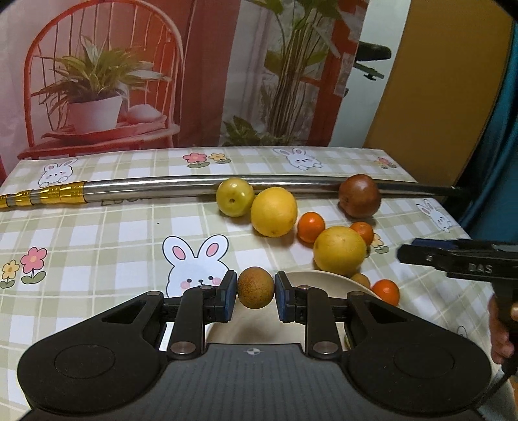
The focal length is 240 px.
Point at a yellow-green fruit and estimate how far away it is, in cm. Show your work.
Pixel: (235, 197)
Edge pixels: (226, 216), (241, 179)
Size in the image = √((241 - 226)² + (216 - 179)²) = 40 px
Actual size ≈ 4.8 cm
Distance from the camera = focal length × actual size / size in the image = 240 × 4.8 / 40 = 28.8 cm
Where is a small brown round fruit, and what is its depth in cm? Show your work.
Pixel: (255, 292)
Edge pixels: (256, 266), (256, 309)
Size in the image = 309 - 266 = 43 px
Actual size ≈ 2.8 cm
Distance from the camera = focal length × actual size / size in the image = 240 × 2.8 / 43 = 15.6 cm
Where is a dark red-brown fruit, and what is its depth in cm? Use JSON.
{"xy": [359, 195], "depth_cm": 31.5}
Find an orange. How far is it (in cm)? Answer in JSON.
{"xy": [385, 292], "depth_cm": 21.7}
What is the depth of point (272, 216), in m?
0.262
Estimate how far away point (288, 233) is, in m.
0.300
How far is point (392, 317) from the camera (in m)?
0.072
